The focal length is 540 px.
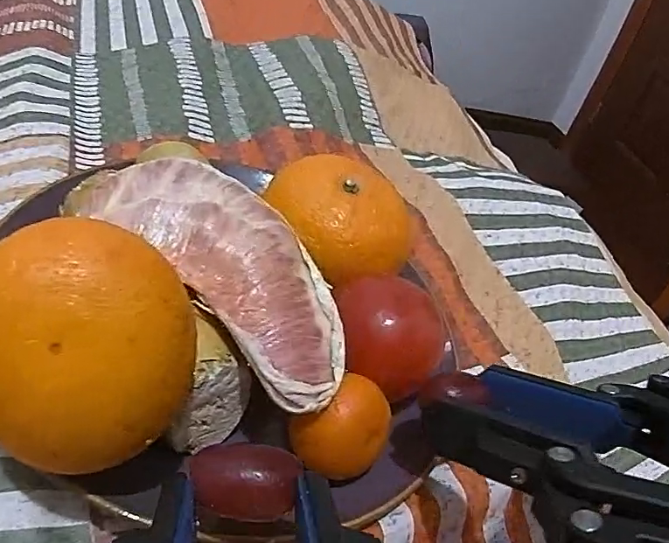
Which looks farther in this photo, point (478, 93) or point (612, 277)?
point (478, 93)

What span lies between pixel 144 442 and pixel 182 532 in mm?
35

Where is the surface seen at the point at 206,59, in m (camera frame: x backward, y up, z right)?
(-0.362, 0.156, -0.086)

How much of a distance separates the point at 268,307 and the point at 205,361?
2.4cm

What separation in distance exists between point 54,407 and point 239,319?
6.0 centimetres

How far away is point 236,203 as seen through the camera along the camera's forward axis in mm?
167

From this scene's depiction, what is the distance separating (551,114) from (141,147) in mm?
2160

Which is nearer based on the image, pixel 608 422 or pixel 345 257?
pixel 608 422

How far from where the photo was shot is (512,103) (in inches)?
76.73

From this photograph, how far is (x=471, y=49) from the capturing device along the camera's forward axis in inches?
65.59

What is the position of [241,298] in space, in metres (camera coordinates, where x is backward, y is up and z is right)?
(-0.151, -0.008, -0.026)

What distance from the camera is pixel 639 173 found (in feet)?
5.807

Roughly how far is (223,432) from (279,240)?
0.063 metres

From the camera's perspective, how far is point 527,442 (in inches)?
5.16

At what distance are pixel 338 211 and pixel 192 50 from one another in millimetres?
236

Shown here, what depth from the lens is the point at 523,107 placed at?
1986 millimetres

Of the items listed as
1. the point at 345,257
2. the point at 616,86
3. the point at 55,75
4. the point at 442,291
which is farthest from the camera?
the point at 616,86

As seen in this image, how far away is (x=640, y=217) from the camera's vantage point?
1.790 metres

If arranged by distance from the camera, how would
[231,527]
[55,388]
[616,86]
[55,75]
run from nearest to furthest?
1. [55,388]
2. [231,527]
3. [55,75]
4. [616,86]

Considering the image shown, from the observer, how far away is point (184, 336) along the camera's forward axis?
0.121 m

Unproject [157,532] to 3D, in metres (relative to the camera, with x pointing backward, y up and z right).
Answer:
(-0.084, -0.046, -0.031)

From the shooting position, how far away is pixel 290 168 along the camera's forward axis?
21.6 centimetres

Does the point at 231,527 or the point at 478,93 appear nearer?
the point at 231,527
